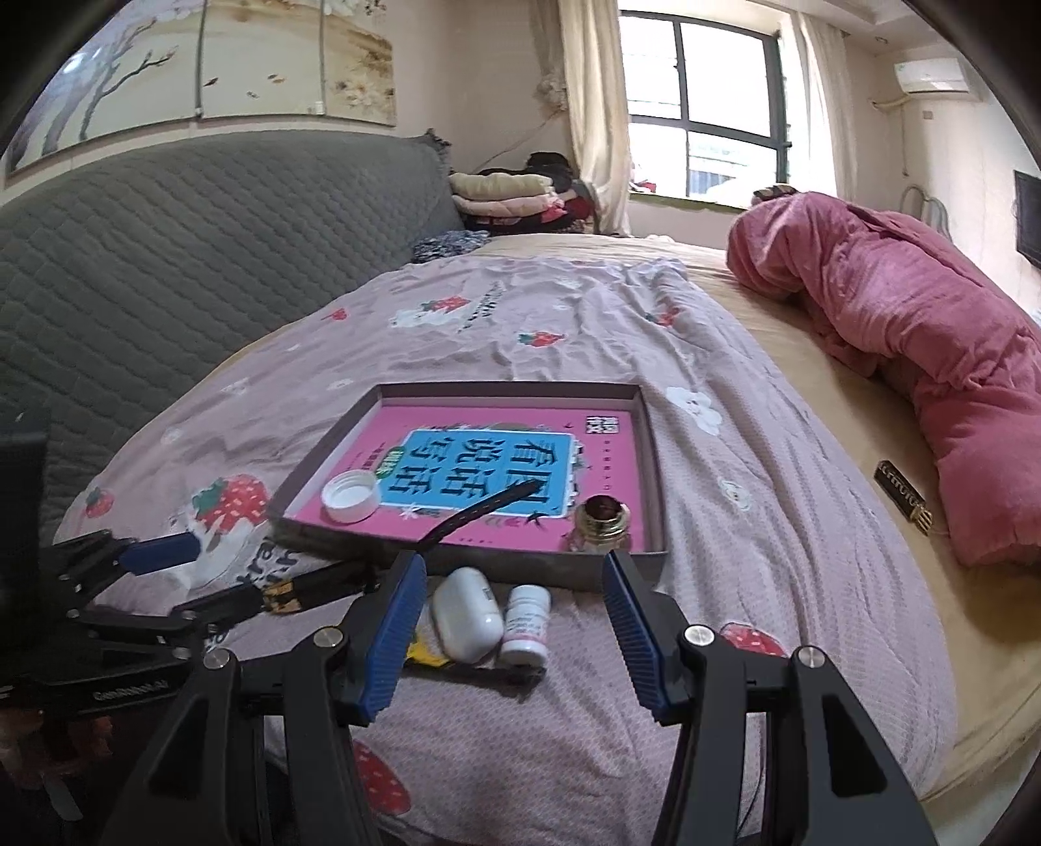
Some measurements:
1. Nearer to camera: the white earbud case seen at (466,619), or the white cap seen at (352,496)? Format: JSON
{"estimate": "white earbud case"}
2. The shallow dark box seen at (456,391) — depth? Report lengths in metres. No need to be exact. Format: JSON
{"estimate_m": 0.44}
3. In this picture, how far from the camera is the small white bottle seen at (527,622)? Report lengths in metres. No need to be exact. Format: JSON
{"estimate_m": 0.21}
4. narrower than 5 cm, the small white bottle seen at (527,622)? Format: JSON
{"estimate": true}
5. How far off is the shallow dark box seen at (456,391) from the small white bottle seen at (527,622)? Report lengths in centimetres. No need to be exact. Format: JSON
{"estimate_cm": 29}
